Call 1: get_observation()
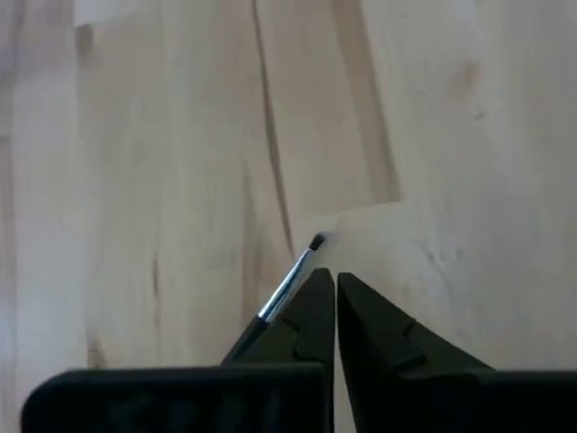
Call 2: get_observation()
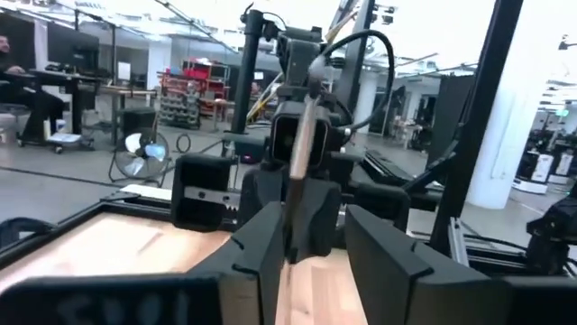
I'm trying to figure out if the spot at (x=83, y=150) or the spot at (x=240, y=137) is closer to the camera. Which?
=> the spot at (x=240, y=137)
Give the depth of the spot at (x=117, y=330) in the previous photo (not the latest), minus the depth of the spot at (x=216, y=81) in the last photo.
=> -499.1 centimetres
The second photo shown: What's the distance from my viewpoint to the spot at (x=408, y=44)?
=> roughly 444.0 centimetres
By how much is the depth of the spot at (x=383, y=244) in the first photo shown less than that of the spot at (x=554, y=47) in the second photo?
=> 315.2 centimetres
